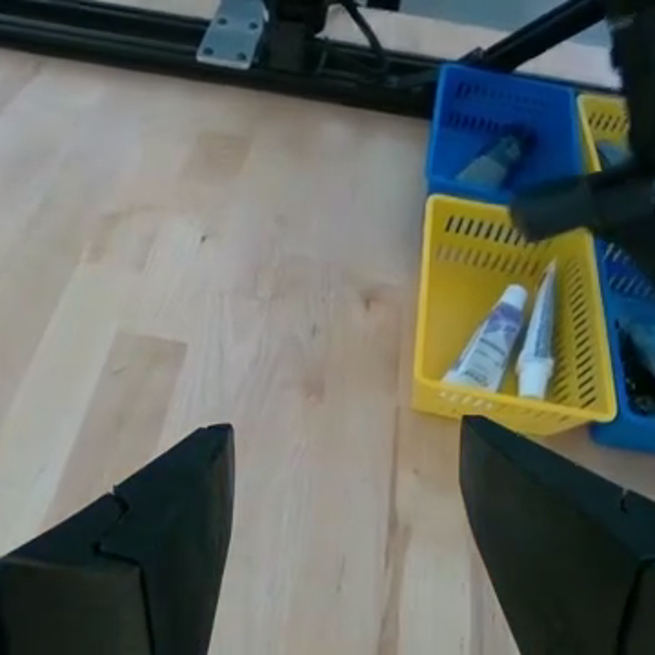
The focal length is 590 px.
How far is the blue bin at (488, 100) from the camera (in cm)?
51.1
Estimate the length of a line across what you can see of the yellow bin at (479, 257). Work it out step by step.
Actual size ≈ 11.8 cm
Opposite edges: (420, 310), (605, 324)
Size in pixels = √((605 - 420)² + (324 - 310)²) = 186 px
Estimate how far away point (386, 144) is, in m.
0.52
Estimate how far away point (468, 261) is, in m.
0.43
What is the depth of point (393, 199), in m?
0.48
